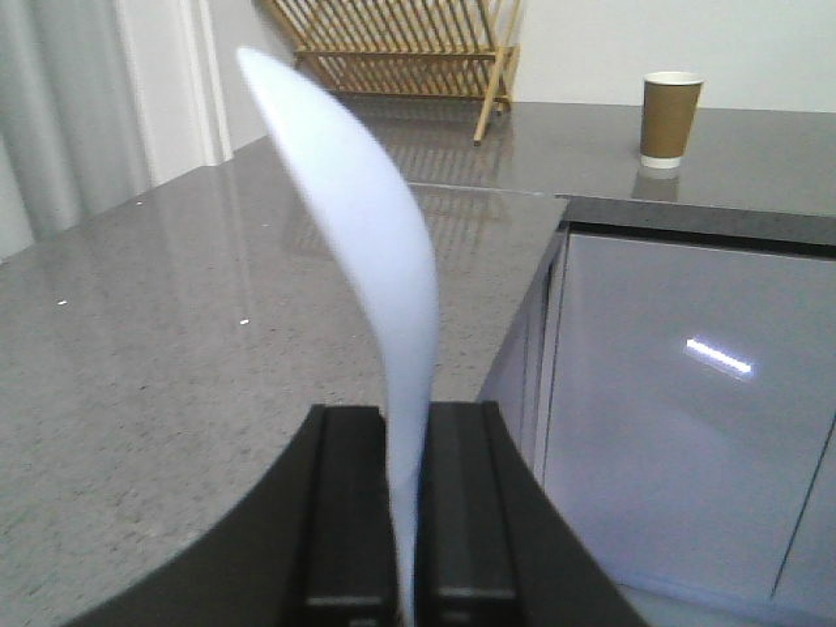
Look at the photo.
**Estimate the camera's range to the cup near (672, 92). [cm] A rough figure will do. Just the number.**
95

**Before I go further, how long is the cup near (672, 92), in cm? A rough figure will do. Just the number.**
14

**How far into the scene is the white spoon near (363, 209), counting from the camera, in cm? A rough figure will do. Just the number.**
10

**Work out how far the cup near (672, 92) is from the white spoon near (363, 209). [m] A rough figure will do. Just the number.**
0.97

